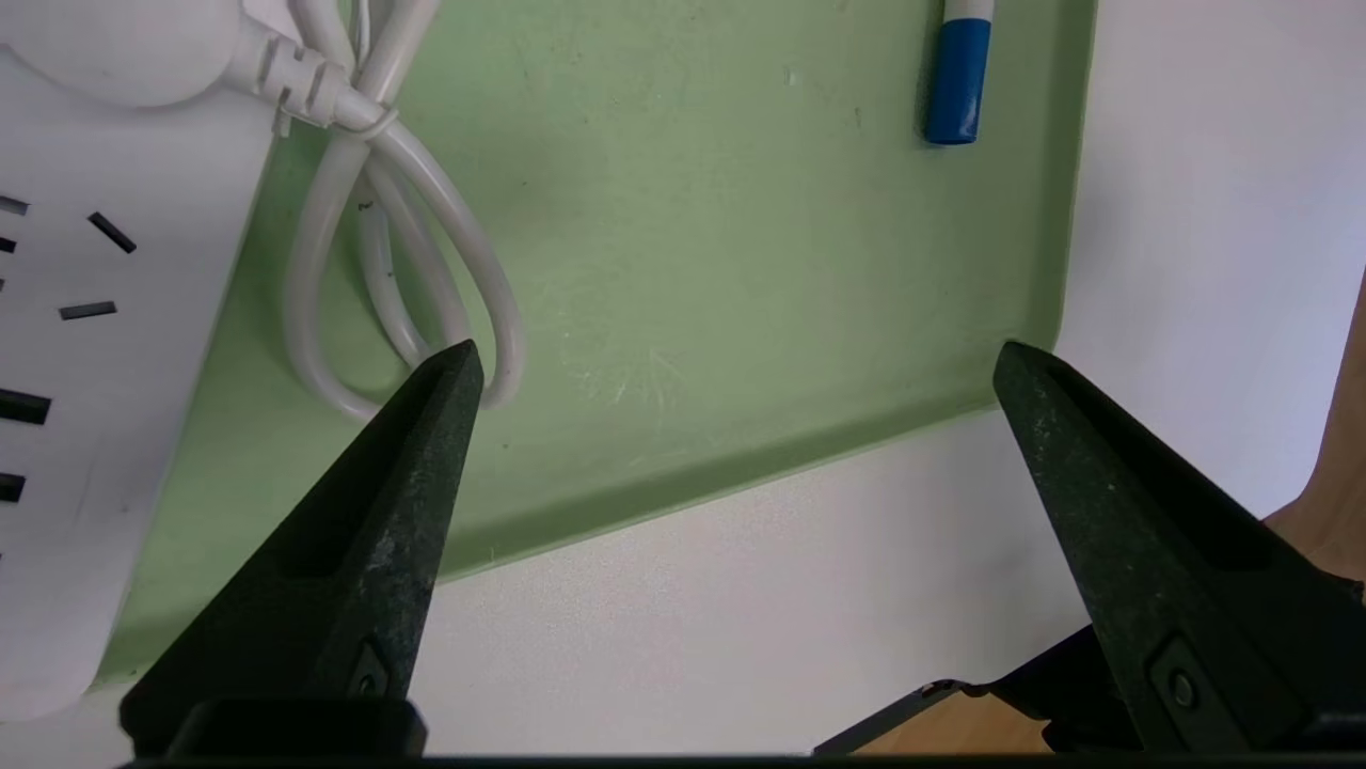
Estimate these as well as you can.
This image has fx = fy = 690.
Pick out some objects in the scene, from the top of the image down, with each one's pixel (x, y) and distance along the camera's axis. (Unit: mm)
blue and white marker: [955, 103]; 229 mm
white power strip: [122, 230]; 115 mm
green tray: [734, 252]; 214 mm

